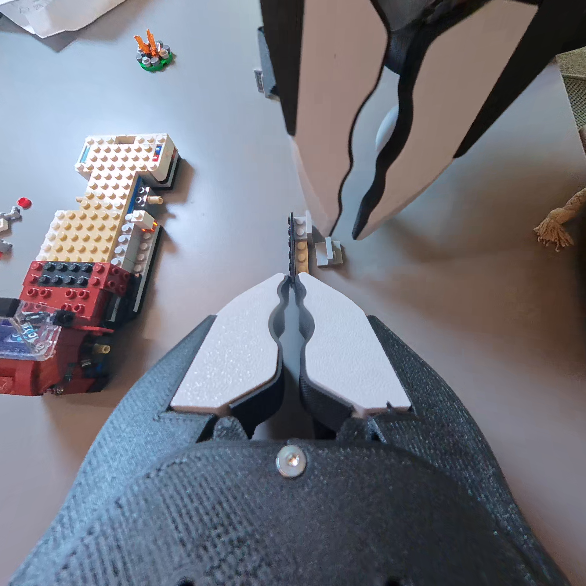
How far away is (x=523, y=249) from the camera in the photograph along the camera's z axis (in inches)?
5.88

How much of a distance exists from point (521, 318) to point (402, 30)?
15.4 centimetres

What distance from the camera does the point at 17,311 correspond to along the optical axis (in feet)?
0.335

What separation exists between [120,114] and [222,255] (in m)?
0.179

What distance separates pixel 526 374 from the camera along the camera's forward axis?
129mm

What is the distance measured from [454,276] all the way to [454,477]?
0.127m

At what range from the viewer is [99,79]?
0.238 m

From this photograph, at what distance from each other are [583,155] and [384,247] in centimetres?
14.9

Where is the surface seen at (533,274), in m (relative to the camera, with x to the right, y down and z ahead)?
(0.141, -0.011, 0.144)

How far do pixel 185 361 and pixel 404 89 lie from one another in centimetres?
12.2

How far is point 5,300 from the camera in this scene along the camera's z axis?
3.94 inches

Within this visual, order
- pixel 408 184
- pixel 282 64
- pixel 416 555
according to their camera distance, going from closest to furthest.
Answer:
1. pixel 416 555
2. pixel 282 64
3. pixel 408 184

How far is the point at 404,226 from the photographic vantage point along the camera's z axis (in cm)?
16.2

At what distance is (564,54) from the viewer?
47.30 inches

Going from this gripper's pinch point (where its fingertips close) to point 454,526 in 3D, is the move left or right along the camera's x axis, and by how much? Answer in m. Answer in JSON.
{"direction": "right", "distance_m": 0.028}

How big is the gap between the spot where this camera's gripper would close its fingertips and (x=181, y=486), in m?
0.110

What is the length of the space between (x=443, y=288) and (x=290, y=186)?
12.3 cm

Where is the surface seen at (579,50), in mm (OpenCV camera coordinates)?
(1336, -1130, 1147)

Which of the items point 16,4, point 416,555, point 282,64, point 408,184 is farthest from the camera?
point 16,4

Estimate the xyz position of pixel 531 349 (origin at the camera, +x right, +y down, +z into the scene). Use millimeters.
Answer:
(128, 30, 132)

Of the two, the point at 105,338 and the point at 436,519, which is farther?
the point at 105,338

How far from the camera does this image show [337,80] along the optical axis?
83mm

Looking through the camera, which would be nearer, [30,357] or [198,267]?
[30,357]

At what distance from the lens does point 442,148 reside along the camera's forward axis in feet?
0.318

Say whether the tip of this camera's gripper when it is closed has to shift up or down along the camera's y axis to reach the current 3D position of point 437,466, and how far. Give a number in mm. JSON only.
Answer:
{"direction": "down", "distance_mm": 46}

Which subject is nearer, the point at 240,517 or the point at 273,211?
the point at 240,517

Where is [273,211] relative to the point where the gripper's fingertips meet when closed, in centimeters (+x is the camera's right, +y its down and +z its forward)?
(-1.3, -4.9, 3.0)
